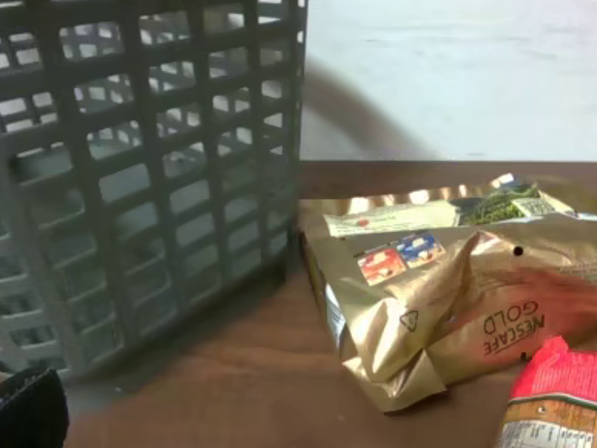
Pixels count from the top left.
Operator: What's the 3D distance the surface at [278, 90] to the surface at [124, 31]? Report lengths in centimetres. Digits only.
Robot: 10.4
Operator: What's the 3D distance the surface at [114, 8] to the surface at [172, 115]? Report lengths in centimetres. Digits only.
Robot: 6.2
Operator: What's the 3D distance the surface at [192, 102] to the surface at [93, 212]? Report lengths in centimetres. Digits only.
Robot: 7.5
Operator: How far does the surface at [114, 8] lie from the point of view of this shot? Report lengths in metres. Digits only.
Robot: 0.221
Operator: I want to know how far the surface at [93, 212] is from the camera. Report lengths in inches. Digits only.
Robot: 10.3
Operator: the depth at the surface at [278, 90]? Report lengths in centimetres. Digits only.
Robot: 31.1
